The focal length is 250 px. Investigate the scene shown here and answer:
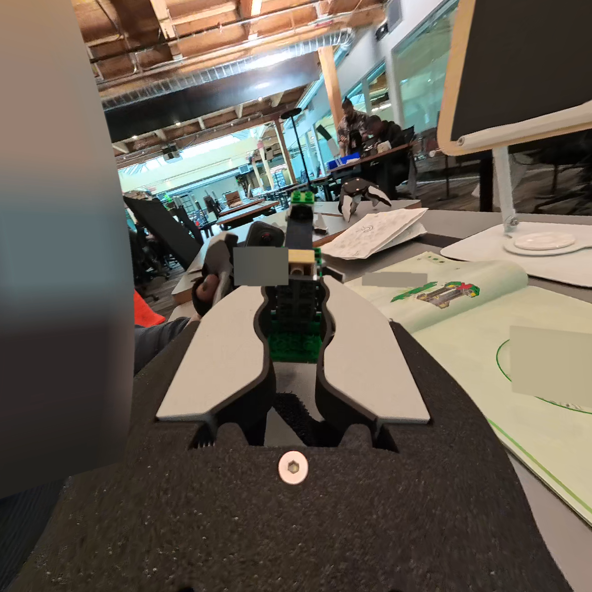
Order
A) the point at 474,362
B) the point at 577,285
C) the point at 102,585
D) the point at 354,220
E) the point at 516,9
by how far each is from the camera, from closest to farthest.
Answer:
the point at 102,585
the point at 474,362
the point at 577,285
the point at 516,9
the point at 354,220

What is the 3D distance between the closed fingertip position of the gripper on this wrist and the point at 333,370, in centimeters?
7.7

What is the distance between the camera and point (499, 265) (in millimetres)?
303

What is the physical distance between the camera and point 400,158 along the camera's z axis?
124.55 inches

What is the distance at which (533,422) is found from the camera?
16.8 centimetres

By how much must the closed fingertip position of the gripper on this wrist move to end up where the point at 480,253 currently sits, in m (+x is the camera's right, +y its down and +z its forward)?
(0.291, -0.057, 0.249)

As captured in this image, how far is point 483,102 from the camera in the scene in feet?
1.140

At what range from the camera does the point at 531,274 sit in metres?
0.310

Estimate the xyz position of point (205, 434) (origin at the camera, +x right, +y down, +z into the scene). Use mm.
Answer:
(-23, 35, 62)

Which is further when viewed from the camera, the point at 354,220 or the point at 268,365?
the point at 354,220

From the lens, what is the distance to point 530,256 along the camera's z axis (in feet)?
1.119

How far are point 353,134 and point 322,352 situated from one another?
4.384 meters

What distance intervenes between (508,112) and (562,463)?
0.393m

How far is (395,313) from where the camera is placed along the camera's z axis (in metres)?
0.299

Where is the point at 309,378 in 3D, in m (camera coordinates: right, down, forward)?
(0.014, 0.090, 0.270)

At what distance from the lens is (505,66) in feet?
1.039

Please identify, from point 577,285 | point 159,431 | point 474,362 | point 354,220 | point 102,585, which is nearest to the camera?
point 102,585

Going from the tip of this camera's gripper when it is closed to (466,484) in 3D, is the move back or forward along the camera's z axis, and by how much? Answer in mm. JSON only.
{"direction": "back", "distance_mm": 93}

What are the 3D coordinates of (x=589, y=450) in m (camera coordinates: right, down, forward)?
(0.173, 0.091, 0.146)

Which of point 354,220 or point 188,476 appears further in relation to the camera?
point 354,220

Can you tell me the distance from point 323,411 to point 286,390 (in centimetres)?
20.1

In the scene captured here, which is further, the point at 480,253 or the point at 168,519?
the point at 480,253

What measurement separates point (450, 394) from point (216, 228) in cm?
443.9

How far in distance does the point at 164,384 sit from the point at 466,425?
7.9 centimetres

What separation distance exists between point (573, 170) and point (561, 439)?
429.1cm

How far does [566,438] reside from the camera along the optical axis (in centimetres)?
15.4

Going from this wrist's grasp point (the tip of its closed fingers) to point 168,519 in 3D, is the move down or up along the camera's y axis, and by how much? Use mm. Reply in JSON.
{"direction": "down", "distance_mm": 48}
